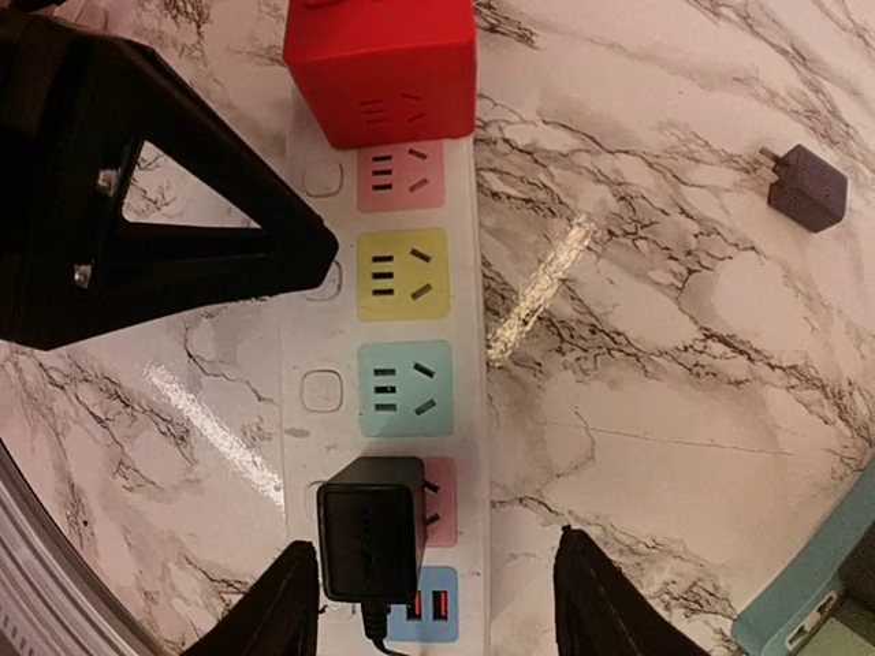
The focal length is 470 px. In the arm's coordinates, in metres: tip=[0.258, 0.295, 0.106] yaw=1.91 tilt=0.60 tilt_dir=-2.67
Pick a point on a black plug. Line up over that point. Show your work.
Black plug: pixel (810, 192)
Where the gripper would land: (447, 496)
Gap right in the picture ~ 0.172 m
Gap up in the picture ~ 0.118 m
Picture right, in the arm's axes = (cos(yaw), sin(yaw)) = (cos(1.91), sin(1.91)) = (-0.333, 0.943)
Picture up, in the arm's axes = (-sin(yaw), cos(yaw)) = (-0.943, -0.333)
Move = gap right * picture right + gap up * picture up = 0.172 * (-0.333, 0.943) + 0.118 * (-0.943, -0.333) = (-0.169, 0.123) m
Goal = tip + move = (0.258, 0.295) + (-0.169, 0.123) = (0.089, 0.418) m
Distance to move = sqrt((-0.169)**2 + 0.123**2) = 0.209 m
Already lined up (within 0.02 m)? 0.209 >= 0.02, so no
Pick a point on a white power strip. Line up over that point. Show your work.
White power strip: pixel (384, 358)
Where the gripper would land: (447, 496)
Gap right in the picture ~ -0.022 m
Gap up in the picture ~ 0.050 m
Picture right, in the arm's axes = (cos(yaw), sin(yaw)) = (cos(1.91), sin(1.91)) = (-0.333, 0.943)
Picture up, in the arm's axes = (-sin(yaw), cos(yaw)) = (-0.943, -0.333)
Move = gap right * picture right + gap up * picture up = -0.022 * (-0.333, 0.943) + 0.050 * (-0.943, -0.333) = (-0.040, -0.037) m
Goal = tip + move = (0.258, 0.295) + (-0.040, -0.037) = (0.218, 0.258) m
Distance to move = sqrt((-0.040)**2 + (-0.037)**2) = 0.054 m
Already lined up (within 0.02 m)? 0.054 >= 0.02, so no
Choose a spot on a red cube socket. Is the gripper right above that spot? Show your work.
Red cube socket: pixel (384, 69)
Where the gripper would land: (447, 496)
Gap right in the picture ~ -0.013 m
Gap up in the picture ~ 0.133 m
Picture right, in the arm's axes = (cos(yaw), sin(yaw)) = (cos(1.91), sin(1.91)) = (-0.333, 0.943)
Picture up, in the arm's axes = (-sin(yaw), cos(yaw)) = (-0.943, -0.333)
Move = gap right * picture right + gap up * picture up = -0.013 * (-0.333, 0.943) + 0.133 * (-0.943, -0.333) = (-0.121, -0.057) m
Goal = tip + move = (0.258, 0.295) + (-0.121, -0.057) = (0.137, 0.238) m
Distance to move = sqrt((-0.121)**2 + (-0.057)**2) = 0.134 m
Lined up (within 0.02 m)? 0.134 >= 0.02, so no
